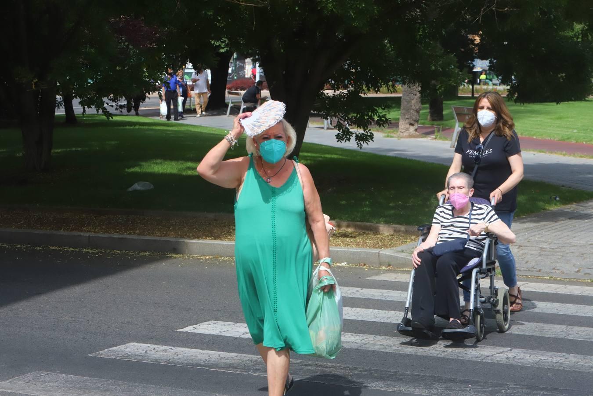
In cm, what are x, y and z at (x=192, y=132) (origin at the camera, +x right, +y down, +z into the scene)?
(-314, -196, 2392)

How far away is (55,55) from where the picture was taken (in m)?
14.2

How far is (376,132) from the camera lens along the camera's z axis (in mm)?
27391

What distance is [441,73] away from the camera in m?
14.6

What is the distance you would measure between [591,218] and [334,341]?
8716 mm

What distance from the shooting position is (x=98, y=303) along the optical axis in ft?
24.3

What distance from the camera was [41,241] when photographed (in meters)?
10.5

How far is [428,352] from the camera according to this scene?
594cm

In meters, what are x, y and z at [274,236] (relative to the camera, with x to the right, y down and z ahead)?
(-0.12, 0.21, 4.29)

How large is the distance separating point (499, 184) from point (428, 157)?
44.1 ft

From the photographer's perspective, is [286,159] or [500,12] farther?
[500,12]

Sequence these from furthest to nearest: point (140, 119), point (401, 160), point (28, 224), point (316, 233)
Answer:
1. point (140, 119)
2. point (401, 160)
3. point (28, 224)
4. point (316, 233)

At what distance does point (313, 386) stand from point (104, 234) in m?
5.99

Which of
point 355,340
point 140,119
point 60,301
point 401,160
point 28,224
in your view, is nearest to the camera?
point 355,340

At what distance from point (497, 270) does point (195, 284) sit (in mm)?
3382

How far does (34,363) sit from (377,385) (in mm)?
2410

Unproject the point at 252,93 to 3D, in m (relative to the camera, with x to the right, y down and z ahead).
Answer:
(-1.42, -3.36, 25.52)

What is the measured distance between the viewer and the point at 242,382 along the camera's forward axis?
518 centimetres

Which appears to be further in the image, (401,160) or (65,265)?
(401,160)

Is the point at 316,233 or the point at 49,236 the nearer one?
the point at 316,233

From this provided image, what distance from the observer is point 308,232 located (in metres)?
4.53

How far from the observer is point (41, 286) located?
26.6 ft

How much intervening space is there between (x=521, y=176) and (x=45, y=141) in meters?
10.9
